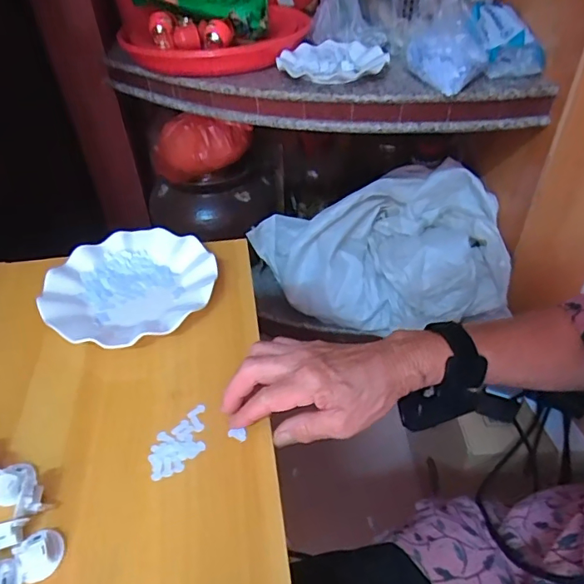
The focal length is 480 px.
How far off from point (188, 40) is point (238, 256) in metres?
0.484

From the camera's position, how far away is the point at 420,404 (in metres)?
0.414

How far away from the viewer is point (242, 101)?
31.71 inches

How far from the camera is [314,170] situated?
4.084 feet

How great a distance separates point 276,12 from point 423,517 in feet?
3.081

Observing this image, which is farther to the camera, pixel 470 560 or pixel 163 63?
pixel 163 63

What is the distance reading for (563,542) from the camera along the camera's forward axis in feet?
1.119

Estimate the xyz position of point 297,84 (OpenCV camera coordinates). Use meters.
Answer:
(0.009, -0.333, 0.775)

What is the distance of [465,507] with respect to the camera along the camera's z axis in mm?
464

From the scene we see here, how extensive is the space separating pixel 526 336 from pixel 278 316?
0.745 meters

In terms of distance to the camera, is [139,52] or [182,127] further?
[182,127]

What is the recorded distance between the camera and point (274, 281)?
4.029 ft

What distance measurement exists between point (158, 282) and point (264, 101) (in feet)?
1.287

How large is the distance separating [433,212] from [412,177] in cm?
8.7

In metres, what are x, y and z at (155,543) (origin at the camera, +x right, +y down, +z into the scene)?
(-0.097, 0.180, 0.345)

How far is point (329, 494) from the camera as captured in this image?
0.924 meters

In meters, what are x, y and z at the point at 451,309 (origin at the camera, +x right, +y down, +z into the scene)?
(0.309, 0.033, 0.938)

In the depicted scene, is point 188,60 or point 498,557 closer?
point 498,557

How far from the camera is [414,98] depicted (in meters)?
0.733

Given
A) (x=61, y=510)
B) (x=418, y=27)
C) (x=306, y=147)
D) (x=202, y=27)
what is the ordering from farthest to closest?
(x=306, y=147) → (x=202, y=27) → (x=418, y=27) → (x=61, y=510)

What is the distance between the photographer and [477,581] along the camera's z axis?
0.385m

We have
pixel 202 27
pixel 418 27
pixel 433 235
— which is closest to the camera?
pixel 418 27

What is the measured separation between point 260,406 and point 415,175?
2.535ft
